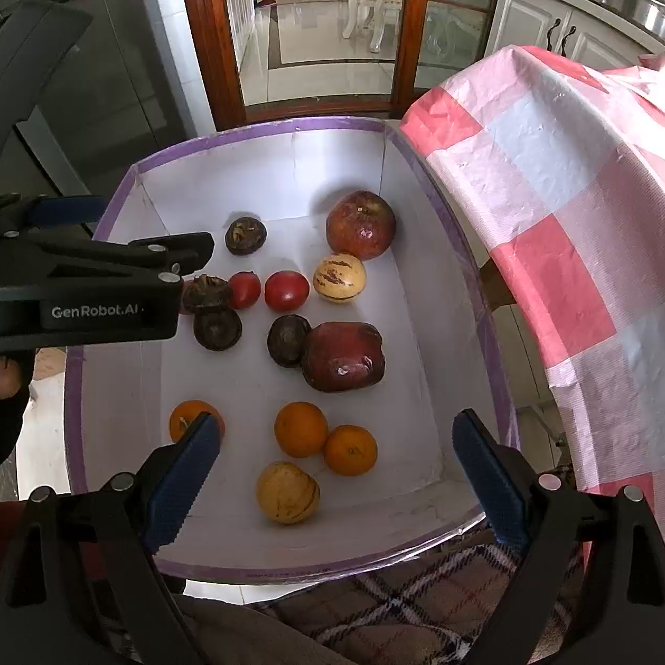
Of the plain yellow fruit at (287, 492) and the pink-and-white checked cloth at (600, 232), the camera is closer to the pink-and-white checked cloth.
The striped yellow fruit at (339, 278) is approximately 4.2 cm in width.
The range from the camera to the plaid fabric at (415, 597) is 15.4 cm.
